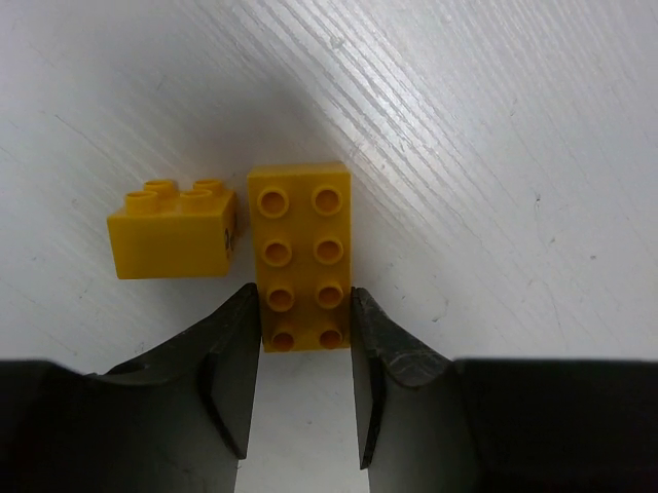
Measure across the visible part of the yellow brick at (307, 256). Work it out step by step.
True size ≈ 3.0 cm
Edge pixels: (256, 259), (350, 254)
Size in pixels = √((350 − 256)² + (259 − 254)²) = 94 px
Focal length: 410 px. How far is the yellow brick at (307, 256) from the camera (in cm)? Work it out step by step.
Depth = focal length × true size / size in pixels = 410 × 3.0 / 94 = 13.1 cm
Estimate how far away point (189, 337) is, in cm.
9.4
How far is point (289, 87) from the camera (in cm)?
13.1
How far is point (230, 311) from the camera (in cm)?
11.3
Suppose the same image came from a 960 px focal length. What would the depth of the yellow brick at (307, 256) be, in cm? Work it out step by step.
Depth = focal length × true size / size in pixels = 960 × 3.0 / 94 = 30.6 cm
